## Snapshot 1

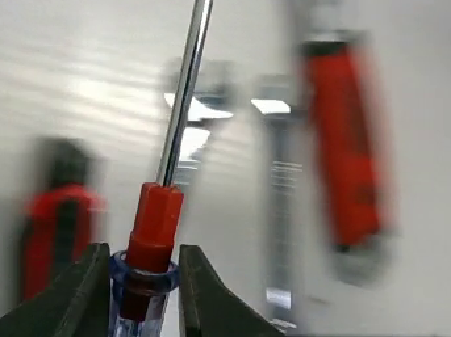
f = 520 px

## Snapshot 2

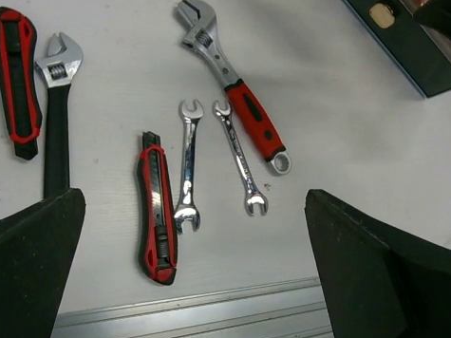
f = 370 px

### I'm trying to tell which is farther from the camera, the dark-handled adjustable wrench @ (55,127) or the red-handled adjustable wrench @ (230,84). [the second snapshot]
red-handled adjustable wrench

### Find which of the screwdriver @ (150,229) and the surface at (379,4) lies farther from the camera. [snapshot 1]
surface at (379,4)

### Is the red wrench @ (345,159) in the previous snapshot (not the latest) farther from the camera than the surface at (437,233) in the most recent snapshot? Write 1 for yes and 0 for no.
0

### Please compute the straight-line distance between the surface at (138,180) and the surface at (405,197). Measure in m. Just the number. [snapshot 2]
0.397

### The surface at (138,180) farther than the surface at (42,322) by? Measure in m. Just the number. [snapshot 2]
0.278

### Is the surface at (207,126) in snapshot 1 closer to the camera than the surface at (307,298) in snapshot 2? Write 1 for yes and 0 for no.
1

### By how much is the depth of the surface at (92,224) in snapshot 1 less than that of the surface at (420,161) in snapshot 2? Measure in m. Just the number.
0.397

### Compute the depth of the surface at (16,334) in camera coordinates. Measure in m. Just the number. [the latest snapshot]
0.098

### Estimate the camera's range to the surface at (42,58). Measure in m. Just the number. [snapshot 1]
0.187

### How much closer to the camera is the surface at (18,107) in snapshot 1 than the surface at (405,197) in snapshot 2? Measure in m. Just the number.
0.374

